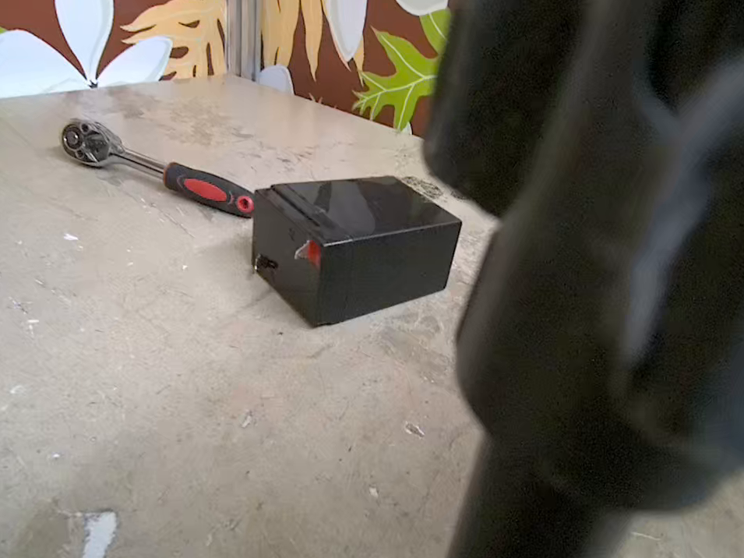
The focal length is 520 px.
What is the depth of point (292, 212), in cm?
27.0
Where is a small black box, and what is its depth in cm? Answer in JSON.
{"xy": [350, 247], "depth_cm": 26.0}
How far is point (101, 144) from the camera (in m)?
0.36
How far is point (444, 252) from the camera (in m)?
0.31
